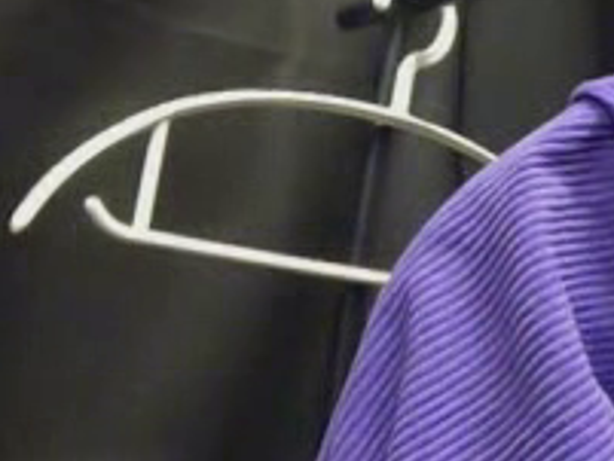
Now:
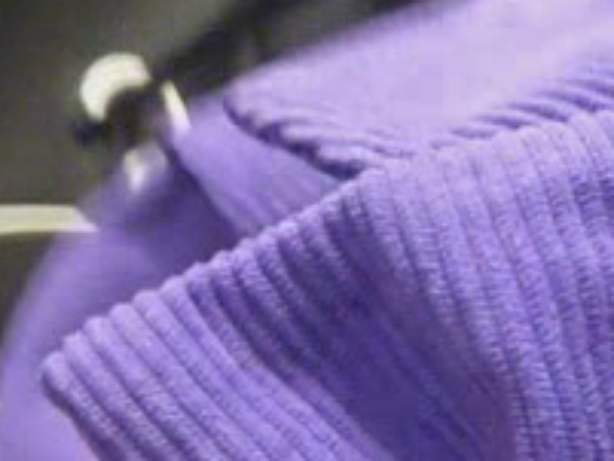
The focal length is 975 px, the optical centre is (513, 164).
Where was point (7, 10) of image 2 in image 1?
out of view
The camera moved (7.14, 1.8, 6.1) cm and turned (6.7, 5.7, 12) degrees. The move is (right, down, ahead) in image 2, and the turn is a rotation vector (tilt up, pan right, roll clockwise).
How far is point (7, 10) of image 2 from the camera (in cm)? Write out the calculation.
Same point in image 1: out of view, so can't triangulate
Depth by eye ≈ 70.4 cm
